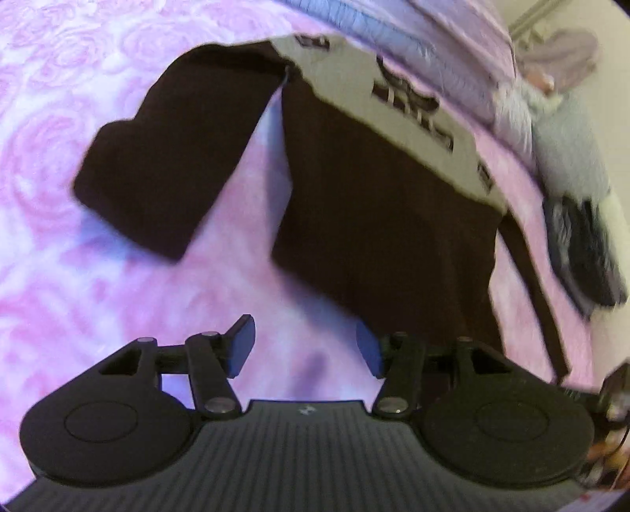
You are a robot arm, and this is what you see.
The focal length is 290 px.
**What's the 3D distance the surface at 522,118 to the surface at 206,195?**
around 30.5 in

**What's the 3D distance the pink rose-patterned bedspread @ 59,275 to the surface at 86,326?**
around 1.3 in

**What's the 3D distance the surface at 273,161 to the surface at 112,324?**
around 6.4 in

